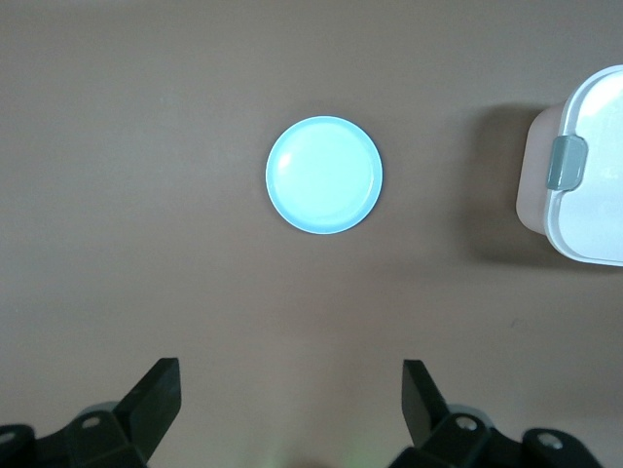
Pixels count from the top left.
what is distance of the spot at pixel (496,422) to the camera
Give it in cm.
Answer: Roughly 67.9 cm.
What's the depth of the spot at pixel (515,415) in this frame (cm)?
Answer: Roughly 67.6 cm.
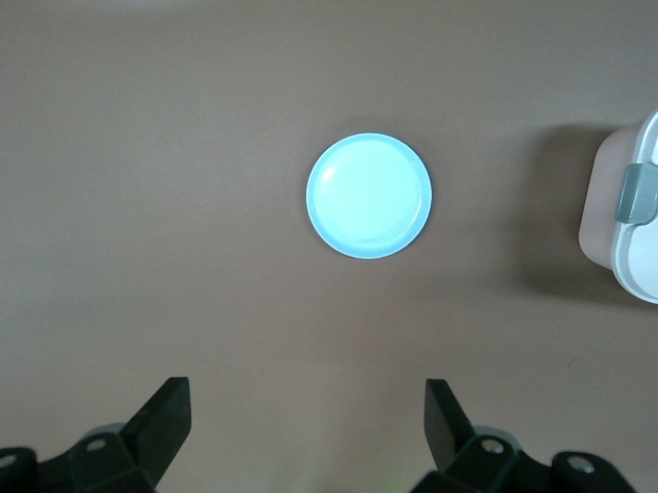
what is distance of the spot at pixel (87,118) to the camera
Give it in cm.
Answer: Roughly 63.1 cm.
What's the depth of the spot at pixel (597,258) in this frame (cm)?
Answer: Roughly 54.3 cm.
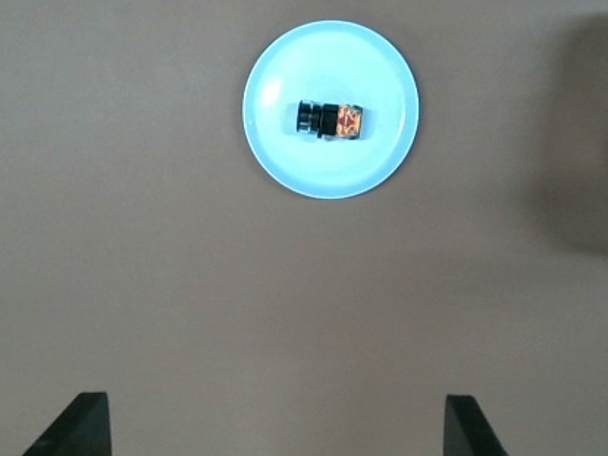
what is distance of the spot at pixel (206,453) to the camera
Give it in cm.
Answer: Roughly 69.6 cm.
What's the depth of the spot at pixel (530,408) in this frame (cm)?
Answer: Roughly 66.2 cm.
